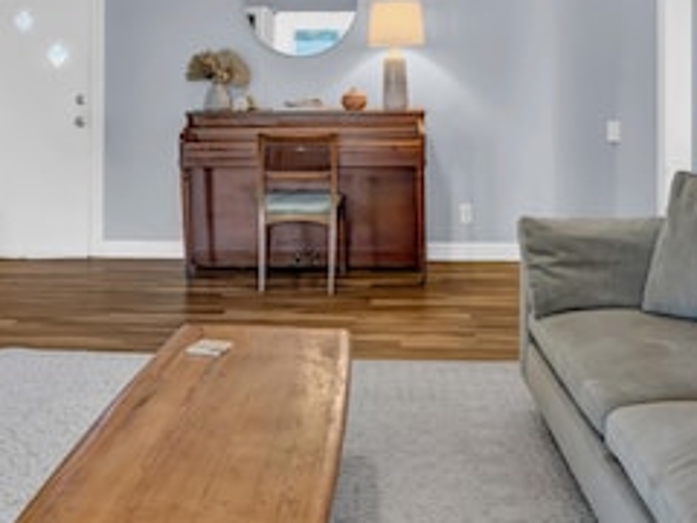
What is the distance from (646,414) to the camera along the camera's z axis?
1988 mm

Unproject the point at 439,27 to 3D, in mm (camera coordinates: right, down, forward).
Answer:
(570, -1472, 5555)

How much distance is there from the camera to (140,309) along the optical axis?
4.56 meters

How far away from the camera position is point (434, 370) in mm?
3592

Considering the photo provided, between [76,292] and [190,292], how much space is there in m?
0.60

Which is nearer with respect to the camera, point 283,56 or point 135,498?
point 135,498

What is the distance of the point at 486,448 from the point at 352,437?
0.41 metres

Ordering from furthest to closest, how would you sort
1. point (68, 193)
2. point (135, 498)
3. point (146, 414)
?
point (68, 193), point (146, 414), point (135, 498)

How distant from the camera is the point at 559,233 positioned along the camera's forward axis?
9.49 ft

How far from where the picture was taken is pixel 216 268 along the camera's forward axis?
540 cm

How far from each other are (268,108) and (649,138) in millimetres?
2263

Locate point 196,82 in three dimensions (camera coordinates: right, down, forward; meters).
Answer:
(-0.97, -1.13, 5.60)

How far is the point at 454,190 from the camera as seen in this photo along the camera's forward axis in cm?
572

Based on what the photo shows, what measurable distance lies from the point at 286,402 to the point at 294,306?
2.47 metres

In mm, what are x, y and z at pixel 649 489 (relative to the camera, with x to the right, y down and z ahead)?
(559, 414, 1807)

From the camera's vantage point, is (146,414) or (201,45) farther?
(201,45)

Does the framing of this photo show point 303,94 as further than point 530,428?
Yes

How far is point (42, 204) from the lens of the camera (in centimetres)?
581

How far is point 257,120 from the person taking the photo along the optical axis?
521cm

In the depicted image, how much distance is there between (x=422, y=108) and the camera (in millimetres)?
5485

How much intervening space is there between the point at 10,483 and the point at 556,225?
5.84ft

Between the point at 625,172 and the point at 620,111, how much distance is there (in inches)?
14.6

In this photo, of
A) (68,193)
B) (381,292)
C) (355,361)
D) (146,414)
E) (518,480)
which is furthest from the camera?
(68,193)
